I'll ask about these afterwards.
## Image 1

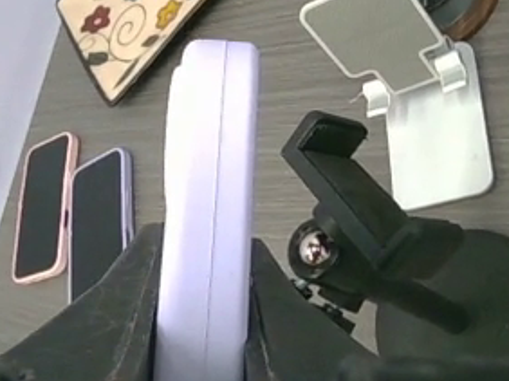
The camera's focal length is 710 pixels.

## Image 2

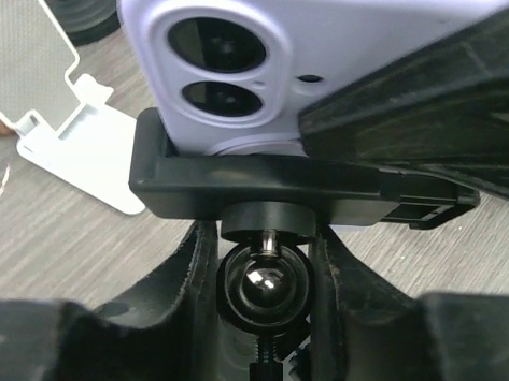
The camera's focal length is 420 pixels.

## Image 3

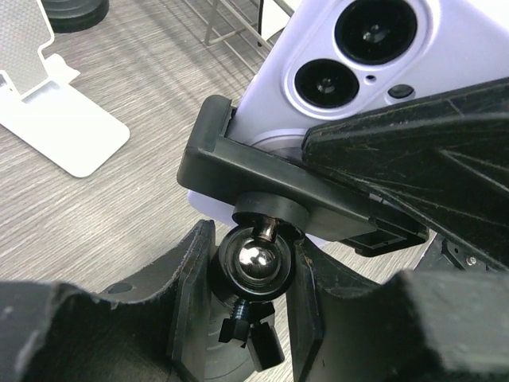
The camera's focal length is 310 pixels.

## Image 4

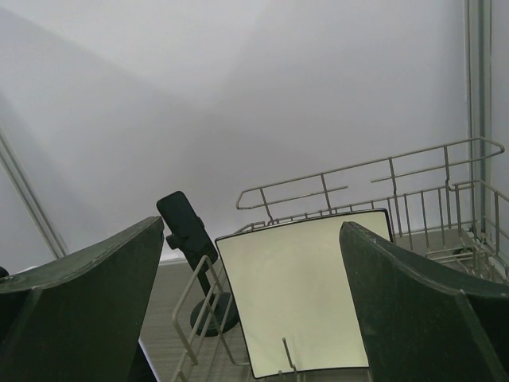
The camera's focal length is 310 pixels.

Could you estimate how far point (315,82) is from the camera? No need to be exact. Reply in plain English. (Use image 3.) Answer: The depth is 0.08m.
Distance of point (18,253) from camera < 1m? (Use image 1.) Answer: Yes
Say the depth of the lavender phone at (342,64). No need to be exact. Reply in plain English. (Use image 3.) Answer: Depth: 0.07m.
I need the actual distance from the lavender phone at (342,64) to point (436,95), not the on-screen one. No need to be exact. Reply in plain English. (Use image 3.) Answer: Roughly 0.02m in a straight line.
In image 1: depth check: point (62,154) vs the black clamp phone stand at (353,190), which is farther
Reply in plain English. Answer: point (62,154)
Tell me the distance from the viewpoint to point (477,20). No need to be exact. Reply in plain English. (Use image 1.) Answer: Looks like 0.48m.
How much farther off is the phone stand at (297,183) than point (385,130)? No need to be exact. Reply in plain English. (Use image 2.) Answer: The phone stand at (297,183) is 0.03m farther back.
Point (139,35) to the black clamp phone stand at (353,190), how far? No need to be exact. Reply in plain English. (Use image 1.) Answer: Just about 0.47m.
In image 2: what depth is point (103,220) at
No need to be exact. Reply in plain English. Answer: Approximately 0.30m.
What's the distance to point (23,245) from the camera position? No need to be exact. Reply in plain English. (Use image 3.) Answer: Depth: 0.23m.
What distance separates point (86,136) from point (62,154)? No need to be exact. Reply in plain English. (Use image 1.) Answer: ~0.03m
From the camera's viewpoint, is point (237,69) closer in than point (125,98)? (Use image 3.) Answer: No
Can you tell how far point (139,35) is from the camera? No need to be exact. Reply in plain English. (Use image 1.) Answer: The depth is 0.69m.
